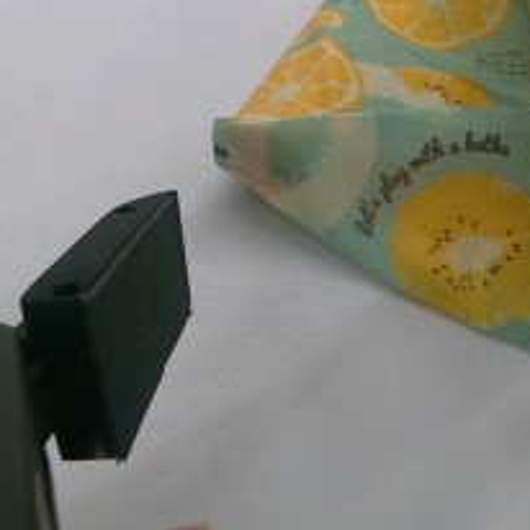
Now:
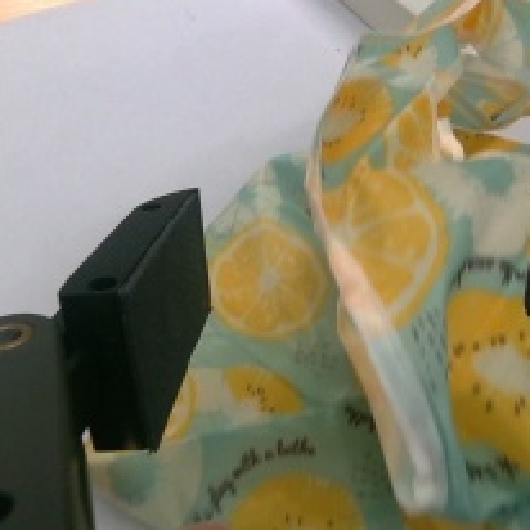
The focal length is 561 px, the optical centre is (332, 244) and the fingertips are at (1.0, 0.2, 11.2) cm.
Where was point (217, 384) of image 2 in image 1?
[387, 77]
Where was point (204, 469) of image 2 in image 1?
[378, 152]
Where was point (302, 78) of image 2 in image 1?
out of view
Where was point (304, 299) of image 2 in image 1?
[483, 12]
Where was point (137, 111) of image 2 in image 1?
out of view
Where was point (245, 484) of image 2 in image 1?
[422, 177]
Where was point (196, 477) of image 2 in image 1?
[369, 158]
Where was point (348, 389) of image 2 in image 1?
out of view
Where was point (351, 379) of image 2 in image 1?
out of view
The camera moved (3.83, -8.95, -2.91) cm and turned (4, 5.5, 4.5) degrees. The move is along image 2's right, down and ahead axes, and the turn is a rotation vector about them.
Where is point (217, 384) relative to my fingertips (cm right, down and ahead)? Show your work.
In image 1: (387, 77)
Lens distortion: small
Corrected for the turn = (387, 77) rotated by (-4, -5.5, -4.5) degrees = (321, 118)
Parallax in y = 118 − 384 = -266 px
Pixels from centre = 118 − 244 = -126 px
Depth = (focal length × move down − pixels from centre × move ahead) ÷ parallax = (561 × (-8.95) − (-126) × (-2.91)) ÷ (-266) = (-5020.95 − 366.66) ÷ (-266) = -5387.61 ÷ (-266) = 20.3 cm
Right of the camera = (x − centre x) × depth ÷ focal length = (217 − 332) × 20.3 ÷ 561 = -4.2 cm
Down from the camera = (y − centre y) × depth ÷ focal length = (384 − 244) × 20.3 ÷ 561 = 5.1 cm
Offset = (right, down, depth) − fingertips = (-4.2, 5.1, 20.3) − (1.0, 0.2, 11.2) = (-5.2, 4.9, 9.1) cm
Between the fingers? no
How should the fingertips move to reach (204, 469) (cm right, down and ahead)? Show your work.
In image 1: (378, 152)
Lens distortion: small
Corrected for the turn = (378, 152) rotated by (-4, -5.5, -4.5) degrees = (318, 191)
Parallax in y = 191 − 469 = -278 px
Pixels from centre = 191 − 244 = -53 px
Depth = (focal length × move down − pixels from centre × move ahead) ÷ parallax = (561 × (-8.95) − (-53) × (-2.91)) ÷ (-278) = (-5020.95 − 154.23) ÷ (-278) = -5175.18 ÷ (-278) = 18.6 cm
Right of the camera = (x − centre x) × depth ÷ focal length = (204 − 332) × 18.6 ÷ 561 = -4.2 cm
Down from the camera = (y − centre y) × depth ÷ focal length = (469 − 244) × 18.6 ÷ 561 = 7.5 cm
Offset = (right, down, depth) − fingertips = (-4.2, 7.5, 18.6) − (1.0, 0.2, 11.2) = (-5.2, 7.3, 7.4) cm
Between the fingers? no
